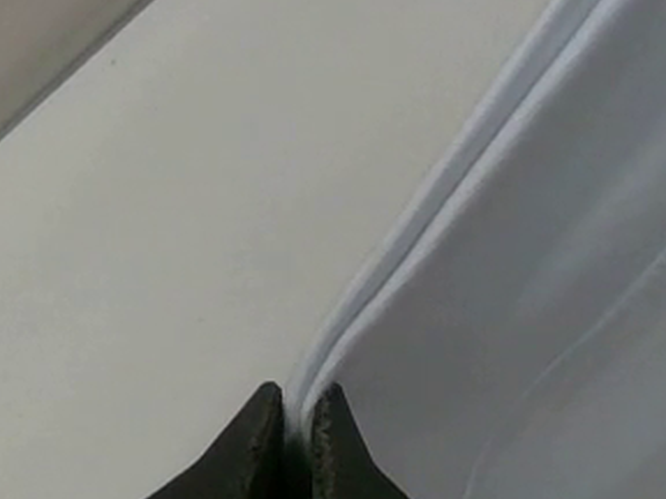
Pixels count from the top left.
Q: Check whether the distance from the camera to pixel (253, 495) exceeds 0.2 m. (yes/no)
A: no
